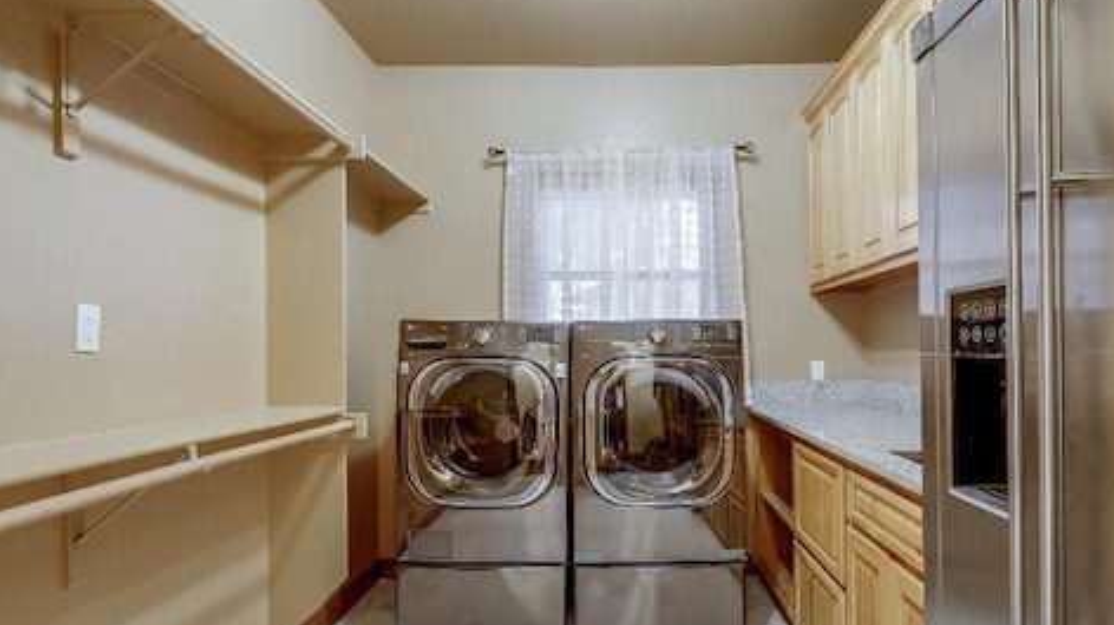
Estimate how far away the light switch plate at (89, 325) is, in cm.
149.4
